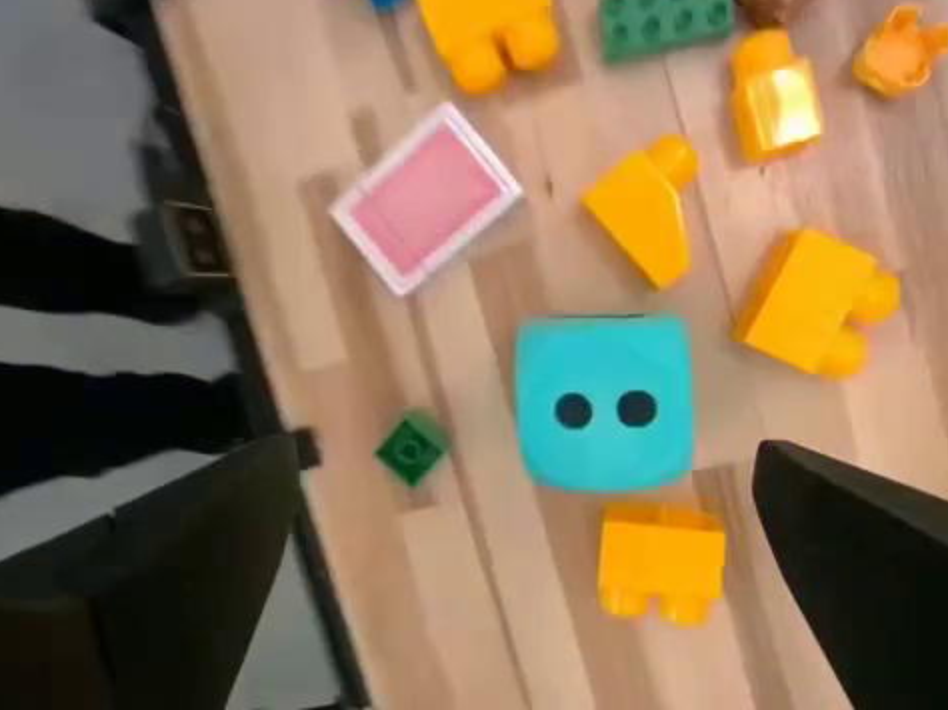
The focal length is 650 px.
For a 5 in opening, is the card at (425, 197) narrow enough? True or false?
True
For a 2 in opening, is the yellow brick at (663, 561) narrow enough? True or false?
False
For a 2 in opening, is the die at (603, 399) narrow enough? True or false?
False
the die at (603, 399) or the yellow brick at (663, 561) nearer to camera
When the die at (603, 399) and the yellow brick at (663, 561) are compared by distance to the camera, the closer is the die.
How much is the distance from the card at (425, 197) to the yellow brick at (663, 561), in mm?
A straight line from the card at (425, 197) to the yellow brick at (663, 561) would be 236 mm long.
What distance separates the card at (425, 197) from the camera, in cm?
The card at (425, 197) lies at roughly 36.2 cm from the camera.
